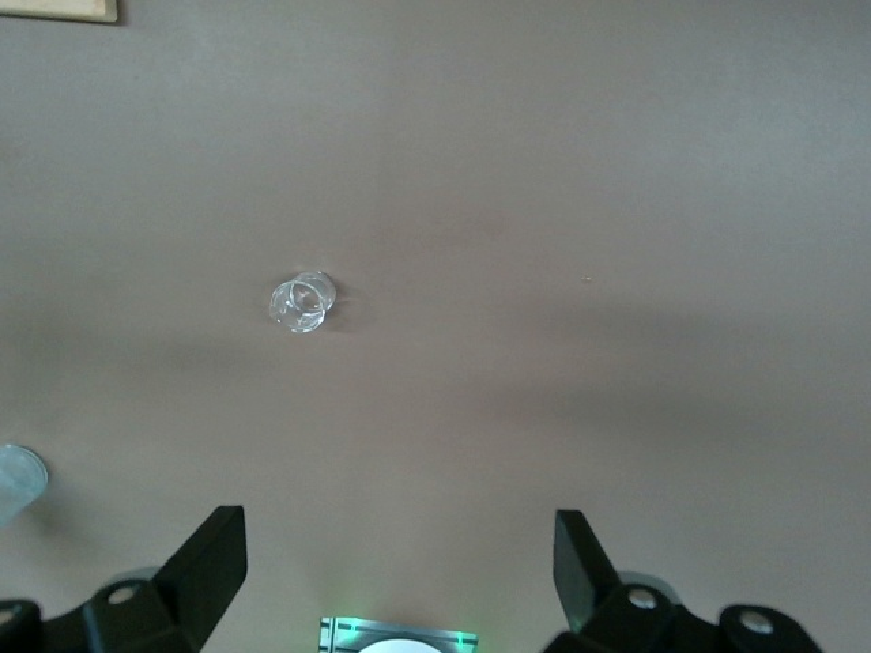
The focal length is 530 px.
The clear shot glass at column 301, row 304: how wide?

I'd put it at 2.1 inches.

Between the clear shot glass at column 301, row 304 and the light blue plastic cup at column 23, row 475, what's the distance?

About 14.5 inches.

